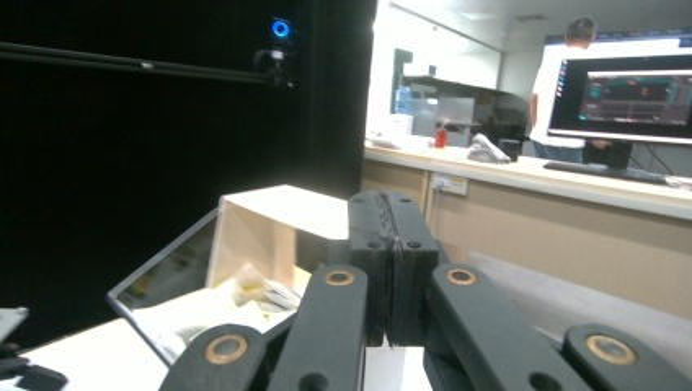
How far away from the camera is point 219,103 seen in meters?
1.370

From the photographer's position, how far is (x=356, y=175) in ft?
5.297

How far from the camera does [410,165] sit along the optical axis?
1715 millimetres

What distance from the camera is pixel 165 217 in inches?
51.06

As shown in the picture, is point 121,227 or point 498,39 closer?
point 121,227

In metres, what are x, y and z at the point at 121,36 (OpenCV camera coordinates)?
(-0.712, -0.506, 1.120)

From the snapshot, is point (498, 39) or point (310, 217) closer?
point (310, 217)

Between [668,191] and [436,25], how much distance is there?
3.958 meters

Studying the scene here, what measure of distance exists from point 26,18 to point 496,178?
5.323 feet

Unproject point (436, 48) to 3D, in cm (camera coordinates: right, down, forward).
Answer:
(120.0, -194.3, 465.8)

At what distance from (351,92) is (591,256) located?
45.18 inches

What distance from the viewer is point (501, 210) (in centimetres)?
149.5

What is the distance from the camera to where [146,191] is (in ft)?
4.032

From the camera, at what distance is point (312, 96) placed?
1.522 meters

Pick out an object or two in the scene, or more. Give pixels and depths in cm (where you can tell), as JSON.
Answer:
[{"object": "monitor", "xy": [625, 92], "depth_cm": 148.4}, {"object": "box", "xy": [247, 237], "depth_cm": 29.1}, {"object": "counter", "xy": [573, 178], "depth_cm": 137.4}, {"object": "person", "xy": [573, 49]}]

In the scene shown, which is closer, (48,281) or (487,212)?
(48,281)

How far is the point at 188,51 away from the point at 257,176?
21.55 inches

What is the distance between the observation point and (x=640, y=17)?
10.641 ft
